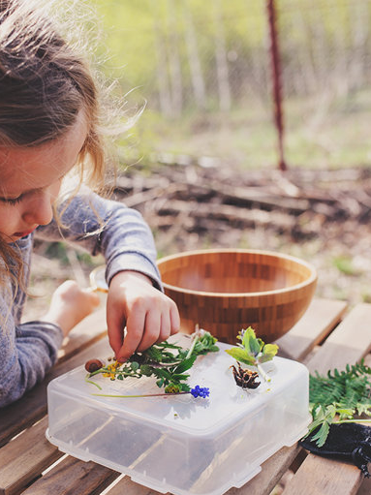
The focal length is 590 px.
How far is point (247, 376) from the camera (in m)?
0.812
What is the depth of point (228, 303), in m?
1.052
